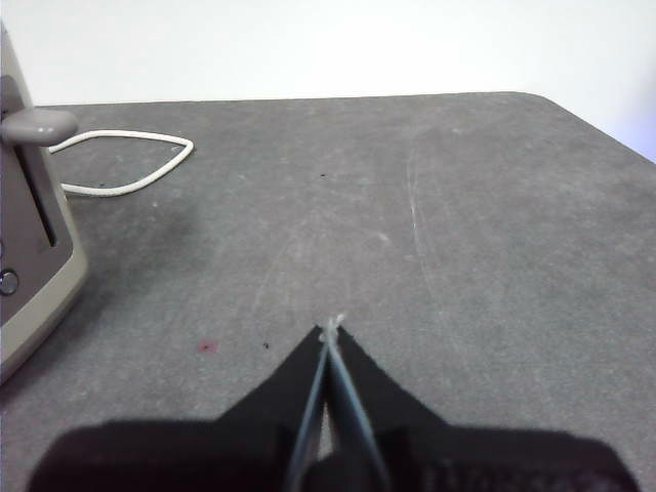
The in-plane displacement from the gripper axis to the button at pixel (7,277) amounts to 169mm left and 30mm down.
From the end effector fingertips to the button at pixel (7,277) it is 200mm.
